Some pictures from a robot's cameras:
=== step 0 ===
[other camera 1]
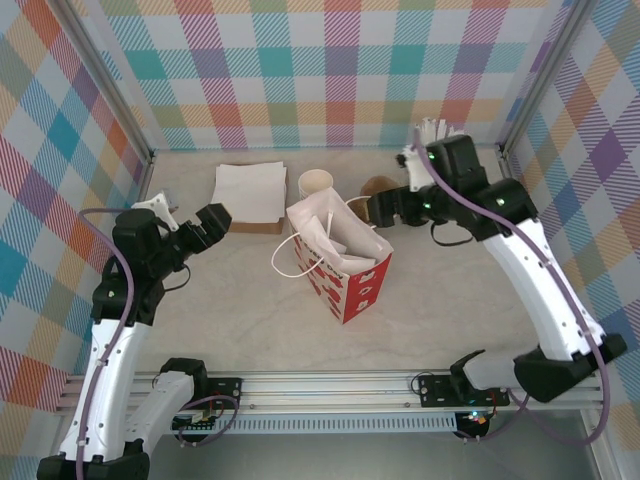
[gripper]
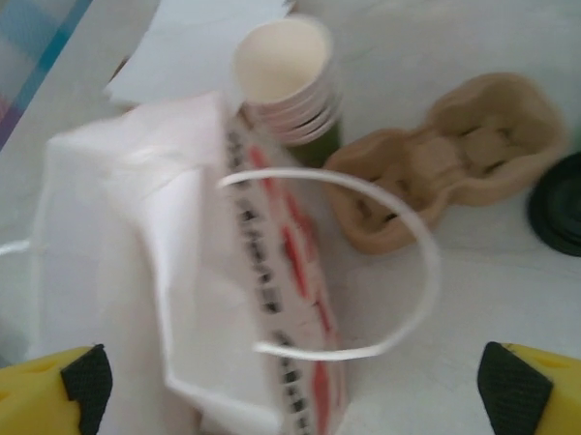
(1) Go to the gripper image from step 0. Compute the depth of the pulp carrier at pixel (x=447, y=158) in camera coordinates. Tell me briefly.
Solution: 34.4 centimeters or so.
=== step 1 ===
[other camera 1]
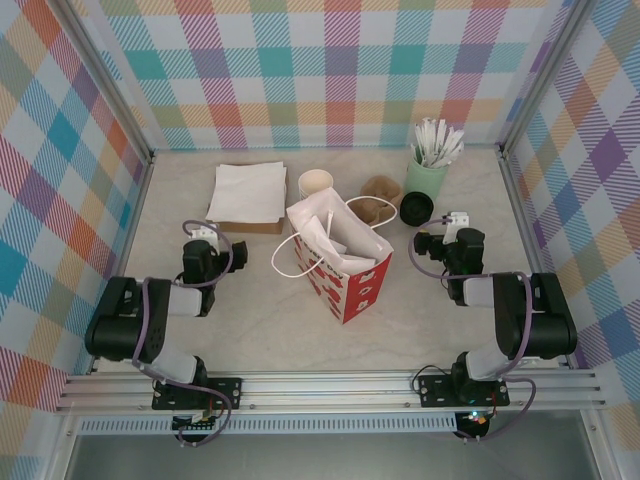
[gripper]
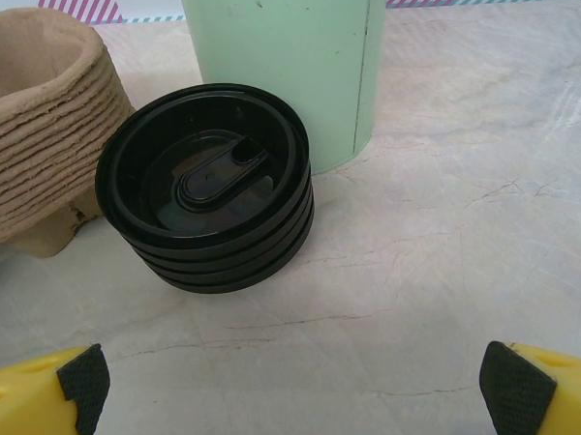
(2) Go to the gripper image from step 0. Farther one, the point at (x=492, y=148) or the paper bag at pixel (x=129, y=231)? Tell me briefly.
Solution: The point at (x=492, y=148).
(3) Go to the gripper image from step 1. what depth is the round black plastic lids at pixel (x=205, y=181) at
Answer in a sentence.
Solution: It's 17.2 centimeters away.
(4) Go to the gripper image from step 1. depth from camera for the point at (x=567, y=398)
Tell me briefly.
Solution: 6.5 centimeters, roughly.
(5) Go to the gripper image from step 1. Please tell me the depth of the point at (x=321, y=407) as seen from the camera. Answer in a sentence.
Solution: The camera is 14.7 centimeters from the point at (x=321, y=407).
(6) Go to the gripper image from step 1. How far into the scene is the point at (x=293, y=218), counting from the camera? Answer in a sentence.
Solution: It's roughly 15.5 centimeters from the lens.
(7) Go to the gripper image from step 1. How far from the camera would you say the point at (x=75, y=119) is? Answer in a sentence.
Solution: I'd say 15.2 centimeters.
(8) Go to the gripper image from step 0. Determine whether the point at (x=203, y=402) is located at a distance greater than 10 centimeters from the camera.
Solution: yes
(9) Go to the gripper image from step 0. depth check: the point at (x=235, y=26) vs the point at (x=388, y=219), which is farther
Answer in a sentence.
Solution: The point at (x=235, y=26) is deeper.
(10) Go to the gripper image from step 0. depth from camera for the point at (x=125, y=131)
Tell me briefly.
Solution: Maybe 23.2 centimeters.
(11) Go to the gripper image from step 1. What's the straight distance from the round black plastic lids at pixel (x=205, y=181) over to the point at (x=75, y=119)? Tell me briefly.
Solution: 5.7 centimeters or so.
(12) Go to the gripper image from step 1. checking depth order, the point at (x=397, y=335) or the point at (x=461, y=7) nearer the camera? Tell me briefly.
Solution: The point at (x=397, y=335).
